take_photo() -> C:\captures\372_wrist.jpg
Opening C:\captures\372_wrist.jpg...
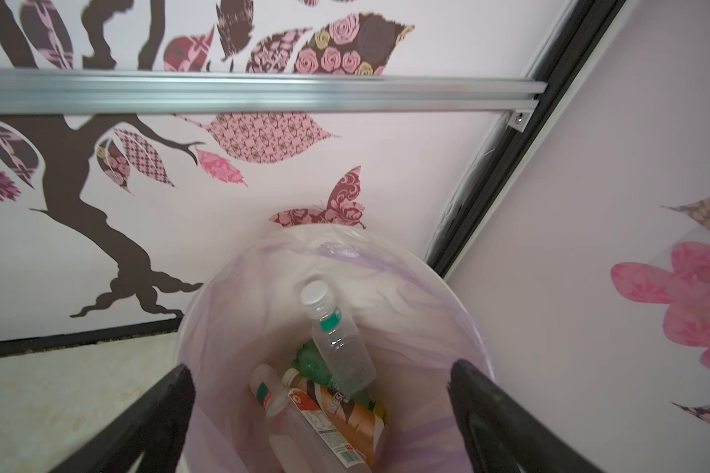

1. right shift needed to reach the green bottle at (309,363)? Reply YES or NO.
NO
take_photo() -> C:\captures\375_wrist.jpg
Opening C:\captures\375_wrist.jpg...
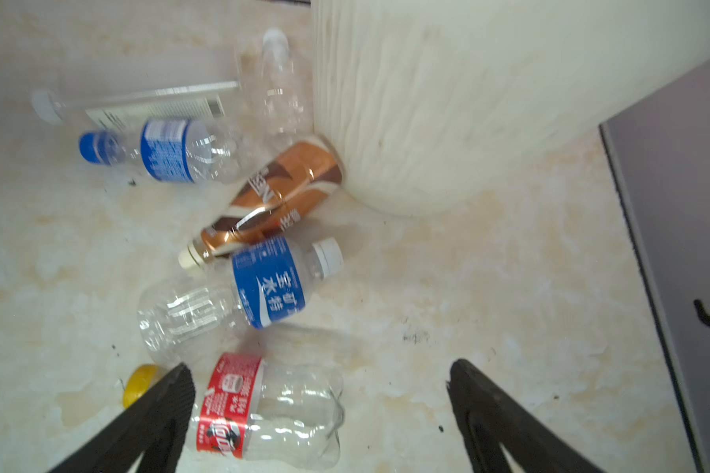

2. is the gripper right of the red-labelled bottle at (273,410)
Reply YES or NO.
YES
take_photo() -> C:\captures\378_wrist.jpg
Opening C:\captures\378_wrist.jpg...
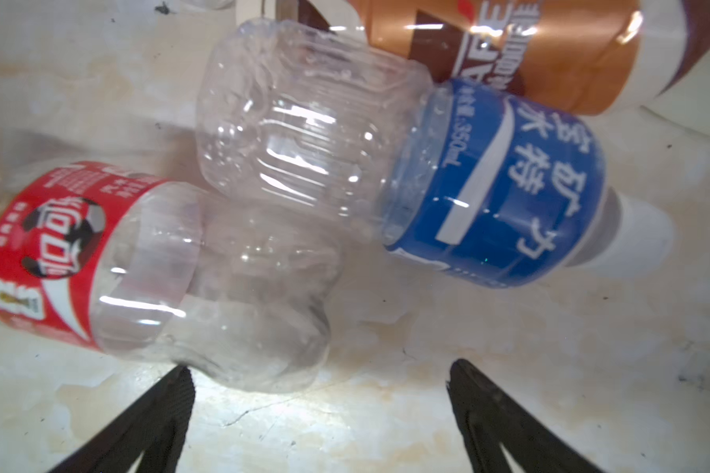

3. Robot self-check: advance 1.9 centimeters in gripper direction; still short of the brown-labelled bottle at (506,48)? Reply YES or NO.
YES
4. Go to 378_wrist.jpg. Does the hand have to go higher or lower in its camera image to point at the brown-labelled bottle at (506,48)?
Pointing the TCP at the brown-labelled bottle at (506,48) means moving it in the image up.
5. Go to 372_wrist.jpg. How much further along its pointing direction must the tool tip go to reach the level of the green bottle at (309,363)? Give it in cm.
Moving straight along its axis, the tool tip reaches the level of the green bottle at (309,363) after 20.2 centimeters.
